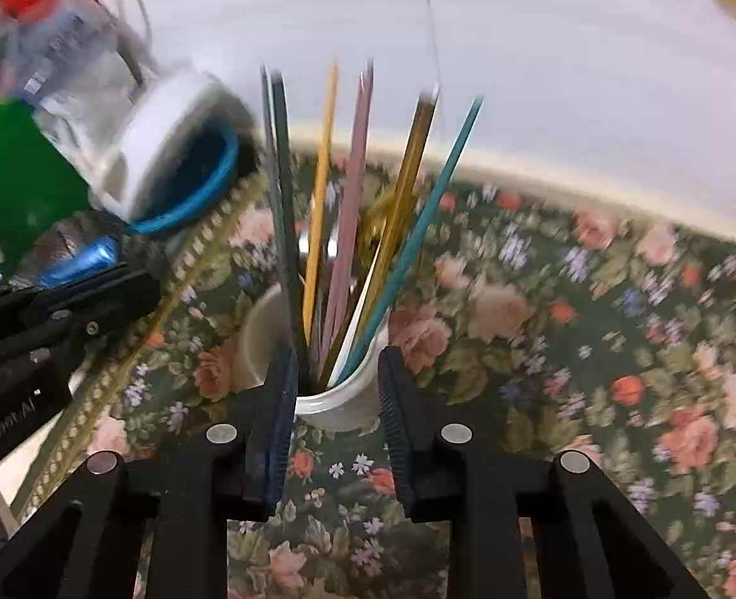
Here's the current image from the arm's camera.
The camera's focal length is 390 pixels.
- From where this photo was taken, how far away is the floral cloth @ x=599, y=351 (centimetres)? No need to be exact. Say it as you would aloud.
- twenty-eight centimetres
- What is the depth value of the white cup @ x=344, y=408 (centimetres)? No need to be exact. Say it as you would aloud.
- twenty-three centimetres
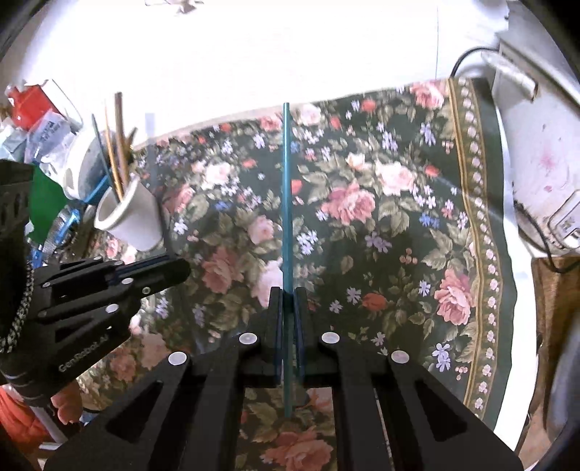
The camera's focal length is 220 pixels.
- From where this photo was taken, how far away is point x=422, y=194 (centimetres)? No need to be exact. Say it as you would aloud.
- twenty-three centimetres
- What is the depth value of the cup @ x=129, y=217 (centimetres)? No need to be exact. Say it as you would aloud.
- twenty-four centimetres
